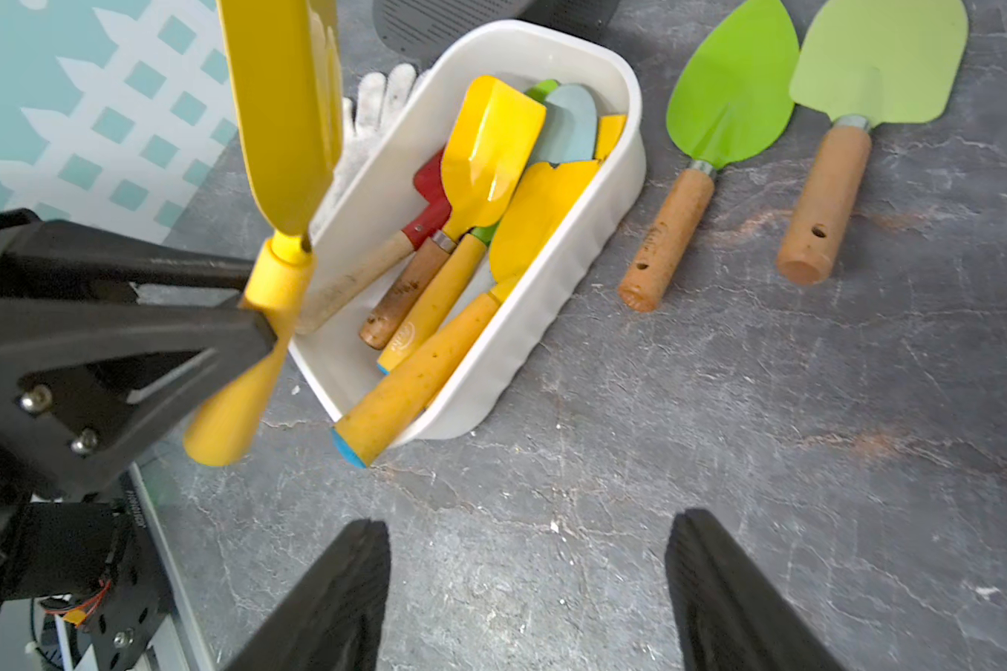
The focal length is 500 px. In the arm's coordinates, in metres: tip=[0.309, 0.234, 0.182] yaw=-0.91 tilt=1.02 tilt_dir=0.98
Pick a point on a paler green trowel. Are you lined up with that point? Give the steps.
Paler green trowel: at (879, 50)
Spot straight below the gripper: (695, 554)
Error right in the picture ~ 0.133 m
Error up in the picture ~ 0.228 m
Picture right, in the arm's axes = (cos(yaw), sin(yaw)) = (cos(-0.91), sin(-0.91)) = (0.614, -0.790)
Picture up, in the arm's axes = (-sin(yaw), cos(yaw)) = (0.790, 0.614)
Move = error right * picture right + error up * picture up = 0.133 * (0.614, -0.790) + 0.228 * (0.790, 0.614) = (0.262, 0.035) m
New position = tip + move = (0.309, 0.234) + (0.262, 0.035) = (0.571, 0.269) m
Length of the move = sqrt(0.262**2 + 0.035**2) = 0.264 m
Lined up (within 0.02 m)? 0.264 >= 0.02, so no
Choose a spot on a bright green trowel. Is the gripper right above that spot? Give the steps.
Bright green trowel: at (731, 80)
Spot straight below the gripper: (695, 554)
Error right in the picture ~ 0.059 m
Error up in the picture ~ 0.239 m
Picture right, in the arm's axes = (cos(yaw), sin(yaw)) = (cos(-0.91), sin(-0.91)) = (0.614, -0.790)
Picture up, in the arm's axes = (-sin(yaw), cos(yaw)) = (0.790, 0.614)
Move = error right * picture right + error up * picture up = 0.059 * (0.614, -0.790) + 0.239 * (0.790, 0.614) = (0.225, 0.100) m
New position = tip + move = (0.309, 0.234) + (0.225, 0.100) = (0.534, 0.334) m
Length of the move = sqrt(0.225**2 + 0.100**2) = 0.246 m
Lined up (within 0.02 m)? 0.246 >= 0.02, so no
